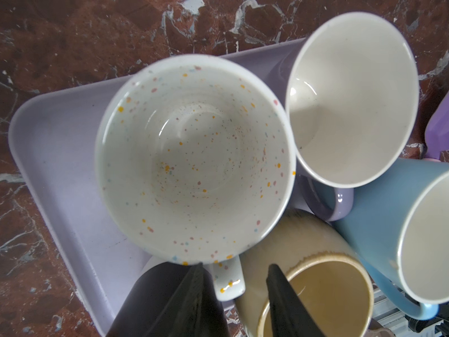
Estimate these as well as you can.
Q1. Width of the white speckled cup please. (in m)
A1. 0.089

